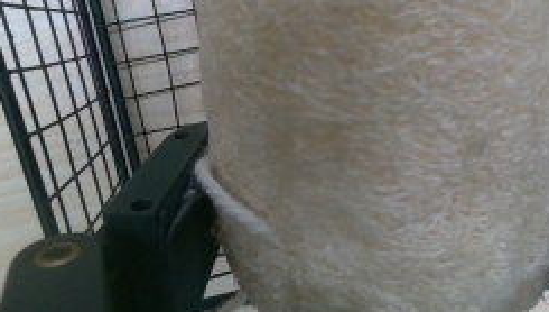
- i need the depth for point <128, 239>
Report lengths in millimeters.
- Maybe 70 mm.
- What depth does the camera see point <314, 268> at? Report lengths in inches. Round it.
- About 3 in.
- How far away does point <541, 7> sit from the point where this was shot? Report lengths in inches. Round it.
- Approximately 2 in.
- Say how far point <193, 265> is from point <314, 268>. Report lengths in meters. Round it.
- Roughly 0.02 m.
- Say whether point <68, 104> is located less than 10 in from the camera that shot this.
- yes
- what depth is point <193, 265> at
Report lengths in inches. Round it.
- Its depth is about 3 in.
